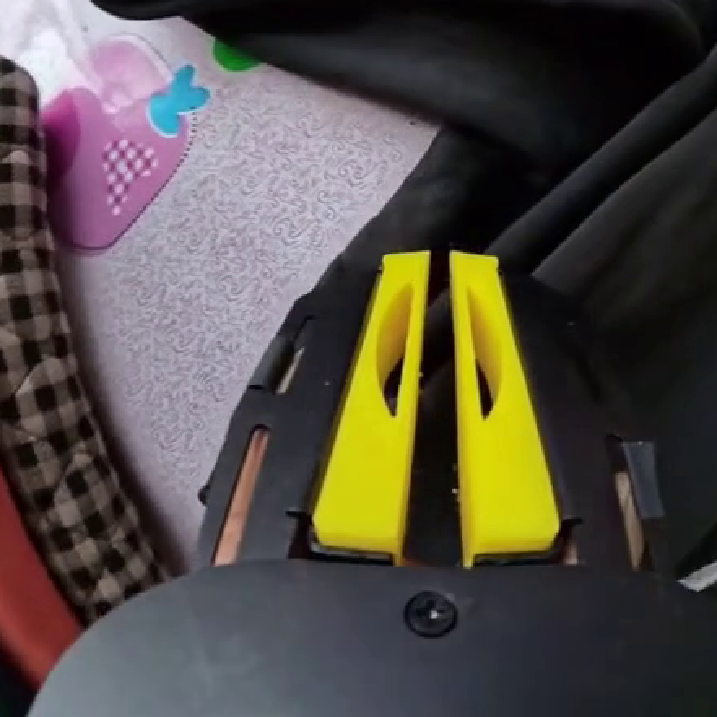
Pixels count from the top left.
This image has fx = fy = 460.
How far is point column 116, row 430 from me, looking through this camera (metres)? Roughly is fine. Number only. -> 0.28
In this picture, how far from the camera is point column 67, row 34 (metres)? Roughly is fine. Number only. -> 0.24
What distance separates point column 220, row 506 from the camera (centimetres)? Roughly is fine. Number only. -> 7
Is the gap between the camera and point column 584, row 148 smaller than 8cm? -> no
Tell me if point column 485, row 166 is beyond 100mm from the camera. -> yes
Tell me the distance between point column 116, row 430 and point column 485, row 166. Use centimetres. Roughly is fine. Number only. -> 27
